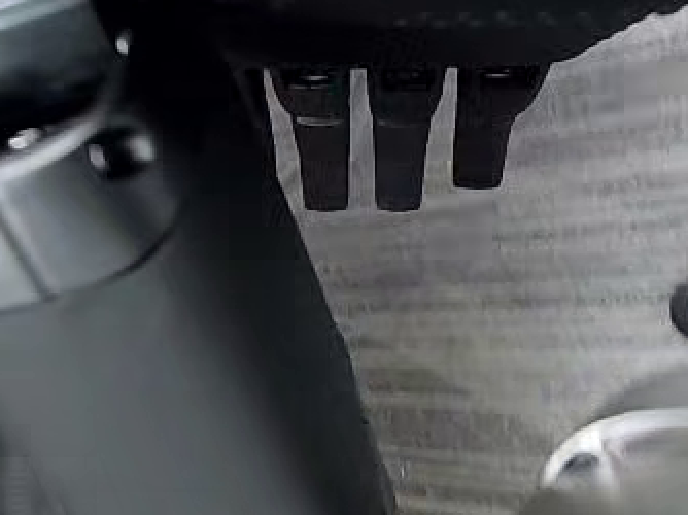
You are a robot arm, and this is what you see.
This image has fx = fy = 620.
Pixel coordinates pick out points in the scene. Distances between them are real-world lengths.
pixel (x=565, y=25) ↔ pixel (x=497, y=54) distance	15 millimetres
nearer the camera, pixel (x=538, y=386) or pixel (x=565, y=25)	pixel (x=565, y=25)
pixel (x=557, y=198) vs pixel (x=497, y=54) nearer	pixel (x=497, y=54)
